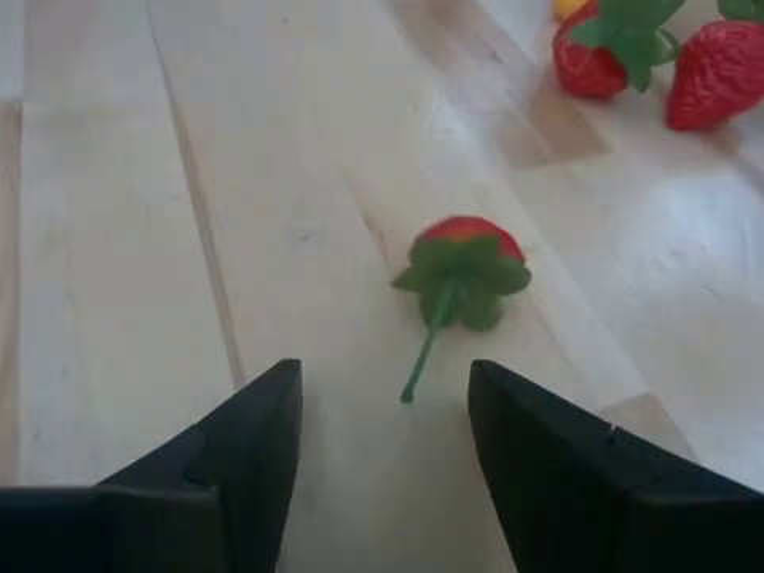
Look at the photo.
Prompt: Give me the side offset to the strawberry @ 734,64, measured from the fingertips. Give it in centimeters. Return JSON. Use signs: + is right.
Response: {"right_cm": 11.1}

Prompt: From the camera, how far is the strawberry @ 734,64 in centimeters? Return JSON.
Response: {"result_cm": 15.9}

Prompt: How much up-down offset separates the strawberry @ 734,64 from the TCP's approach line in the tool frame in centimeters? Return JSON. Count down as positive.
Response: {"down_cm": -6.8}

